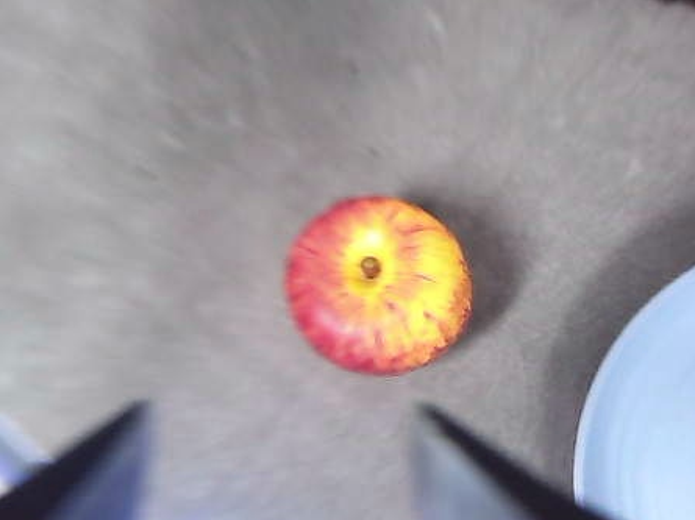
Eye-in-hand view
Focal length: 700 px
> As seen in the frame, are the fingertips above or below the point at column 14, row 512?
above
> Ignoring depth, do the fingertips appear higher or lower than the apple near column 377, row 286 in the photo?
lower
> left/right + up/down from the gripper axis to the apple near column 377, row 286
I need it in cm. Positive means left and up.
(-3.4, -2.4)
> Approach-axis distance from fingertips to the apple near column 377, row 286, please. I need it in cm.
12.8
